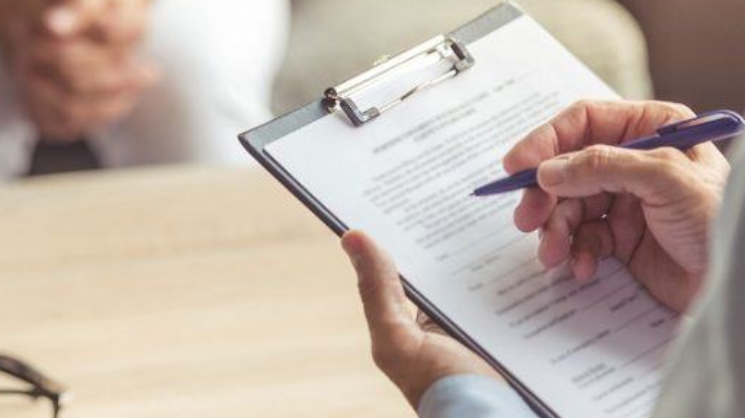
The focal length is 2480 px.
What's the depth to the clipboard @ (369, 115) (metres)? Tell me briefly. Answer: Roughly 1.36 m.
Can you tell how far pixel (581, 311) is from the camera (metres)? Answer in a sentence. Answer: It's roughly 1.33 m from the lens.
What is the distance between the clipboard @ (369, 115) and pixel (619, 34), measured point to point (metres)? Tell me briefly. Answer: Close to 0.98 m.
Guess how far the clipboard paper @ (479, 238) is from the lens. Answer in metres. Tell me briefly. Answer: Approximately 1.35 m.
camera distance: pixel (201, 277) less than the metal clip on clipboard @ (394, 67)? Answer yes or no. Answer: No
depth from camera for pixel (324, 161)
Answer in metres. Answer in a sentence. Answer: The depth is 1.32 m.
